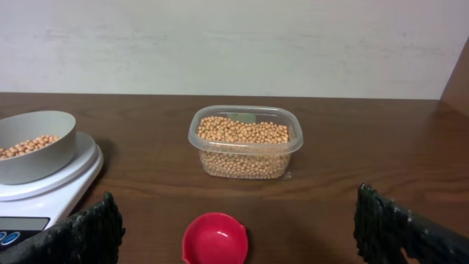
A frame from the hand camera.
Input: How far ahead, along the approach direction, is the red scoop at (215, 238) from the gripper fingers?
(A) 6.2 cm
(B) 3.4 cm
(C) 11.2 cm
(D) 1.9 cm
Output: C
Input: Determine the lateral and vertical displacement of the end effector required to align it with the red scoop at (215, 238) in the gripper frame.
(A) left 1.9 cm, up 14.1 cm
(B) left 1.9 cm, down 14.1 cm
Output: B
